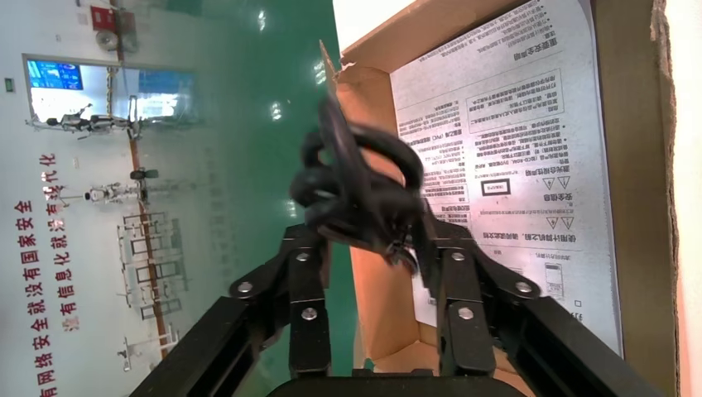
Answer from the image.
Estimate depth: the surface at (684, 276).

16.4cm

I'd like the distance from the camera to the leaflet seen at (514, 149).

22.5cm

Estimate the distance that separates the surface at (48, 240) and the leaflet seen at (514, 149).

347.2cm

